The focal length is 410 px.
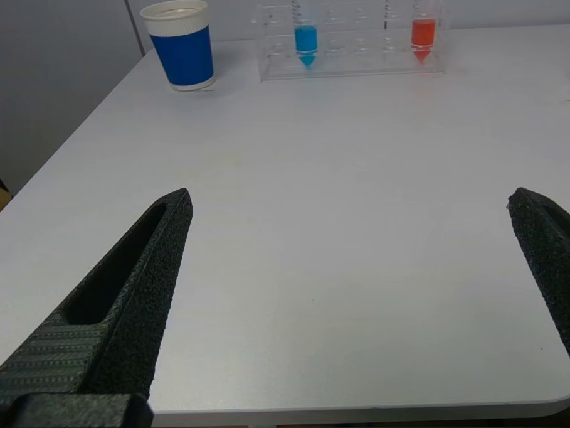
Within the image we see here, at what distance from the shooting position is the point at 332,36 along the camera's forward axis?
58.7cm

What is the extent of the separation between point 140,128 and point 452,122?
0.343m

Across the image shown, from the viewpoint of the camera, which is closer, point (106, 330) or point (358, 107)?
point (106, 330)

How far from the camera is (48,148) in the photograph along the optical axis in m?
0.896

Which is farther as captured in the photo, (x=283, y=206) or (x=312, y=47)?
(x=312, y=47)

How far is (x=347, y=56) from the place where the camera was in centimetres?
53.3

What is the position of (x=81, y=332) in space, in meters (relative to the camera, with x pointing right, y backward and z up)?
(-0.036, -0.076, -0.021)

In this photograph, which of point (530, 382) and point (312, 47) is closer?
point (530, 382)

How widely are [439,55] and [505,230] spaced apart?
314mm

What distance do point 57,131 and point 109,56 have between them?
230 mm

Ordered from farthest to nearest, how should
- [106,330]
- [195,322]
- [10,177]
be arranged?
[10,177] > [195,322] > [106,330]

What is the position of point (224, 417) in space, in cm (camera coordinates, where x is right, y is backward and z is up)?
(-3.1, -21.6, -10.7)

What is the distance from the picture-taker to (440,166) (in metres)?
0.354

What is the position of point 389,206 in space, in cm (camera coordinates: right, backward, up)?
(8.4, -32.0, 0.6)

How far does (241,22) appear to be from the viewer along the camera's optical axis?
2.184ft

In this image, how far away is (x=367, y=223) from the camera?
0.308m

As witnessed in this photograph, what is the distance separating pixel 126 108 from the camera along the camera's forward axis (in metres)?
0.514

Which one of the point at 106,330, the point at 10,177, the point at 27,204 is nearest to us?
the point at 106,330

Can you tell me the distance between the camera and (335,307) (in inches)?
10.02

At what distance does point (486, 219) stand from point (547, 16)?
531 mm

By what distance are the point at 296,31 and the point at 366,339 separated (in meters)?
0.404

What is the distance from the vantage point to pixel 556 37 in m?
0.570

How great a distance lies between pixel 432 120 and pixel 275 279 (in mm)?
259
